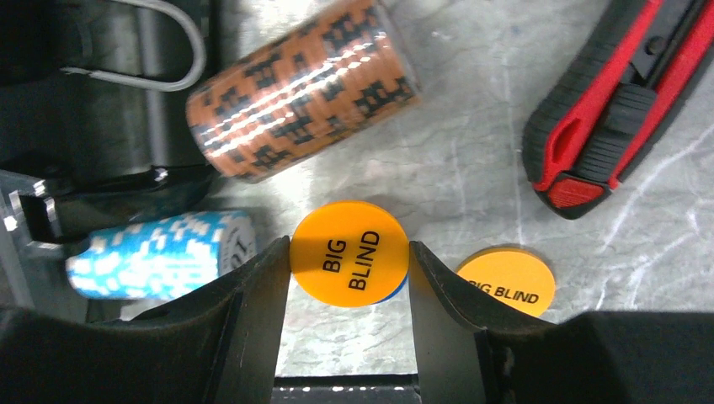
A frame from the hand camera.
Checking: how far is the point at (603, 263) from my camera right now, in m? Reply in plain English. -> About 0.164 meters from the camera.
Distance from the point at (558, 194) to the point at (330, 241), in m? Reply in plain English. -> That's roughly 0.088 meters.
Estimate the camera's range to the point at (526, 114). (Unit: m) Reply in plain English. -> Its depth is about 0.138 meters.
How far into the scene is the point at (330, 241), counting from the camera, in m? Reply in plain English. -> That's 0.143 meters.
